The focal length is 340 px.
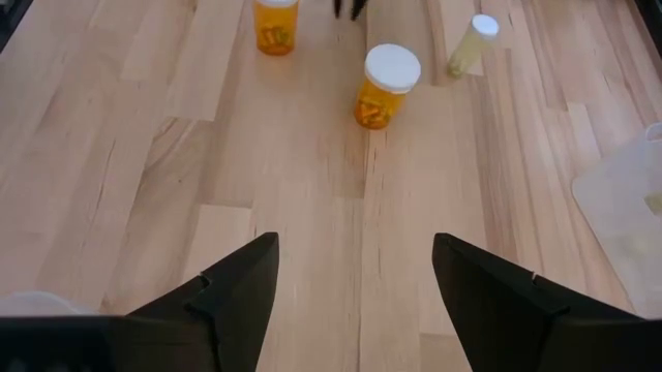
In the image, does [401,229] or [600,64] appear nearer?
[401,229]

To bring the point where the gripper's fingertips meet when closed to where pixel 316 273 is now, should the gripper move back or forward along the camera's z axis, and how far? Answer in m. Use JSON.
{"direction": "forward", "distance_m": 0.152}

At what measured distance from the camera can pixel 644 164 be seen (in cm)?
28.0

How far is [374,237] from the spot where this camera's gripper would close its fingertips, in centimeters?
17.4

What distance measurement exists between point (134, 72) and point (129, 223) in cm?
14.9

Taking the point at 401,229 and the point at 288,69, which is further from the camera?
the point at 288,69

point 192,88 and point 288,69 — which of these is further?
point 288,69

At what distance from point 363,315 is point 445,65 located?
0.28 m

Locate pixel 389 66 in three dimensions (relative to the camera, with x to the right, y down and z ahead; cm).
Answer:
(4.9, -9.9, 27.1)

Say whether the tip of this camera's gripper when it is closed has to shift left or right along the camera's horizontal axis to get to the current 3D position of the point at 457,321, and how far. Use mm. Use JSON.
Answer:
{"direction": "right", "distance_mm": 24}

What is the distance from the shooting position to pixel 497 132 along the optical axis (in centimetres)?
34.3

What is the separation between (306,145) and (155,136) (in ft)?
0.43

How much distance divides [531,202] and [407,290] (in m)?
0.15

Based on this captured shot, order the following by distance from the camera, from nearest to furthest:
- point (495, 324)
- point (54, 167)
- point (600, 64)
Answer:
point (495, 324), point (54, 167), point (600, 64)

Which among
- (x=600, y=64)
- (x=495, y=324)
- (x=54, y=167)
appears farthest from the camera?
(x=600, y=64)

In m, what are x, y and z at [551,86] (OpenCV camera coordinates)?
(0.257, -0.119, 0.383)

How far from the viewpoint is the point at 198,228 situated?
0.26 meters

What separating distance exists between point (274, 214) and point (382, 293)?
0.350 feet

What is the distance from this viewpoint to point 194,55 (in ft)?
1.08

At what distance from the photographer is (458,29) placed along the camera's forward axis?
39.9 cm

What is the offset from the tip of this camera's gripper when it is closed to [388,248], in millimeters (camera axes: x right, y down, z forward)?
(38, 31, 168)

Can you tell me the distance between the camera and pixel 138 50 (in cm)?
32.1

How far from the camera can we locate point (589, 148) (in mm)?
352

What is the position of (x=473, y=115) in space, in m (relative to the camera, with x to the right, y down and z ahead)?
(0.150, -0.077, 0.348)

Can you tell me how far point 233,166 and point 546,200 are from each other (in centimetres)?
29.4

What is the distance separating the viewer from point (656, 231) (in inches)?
10.97

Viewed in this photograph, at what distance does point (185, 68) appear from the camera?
32.0cm
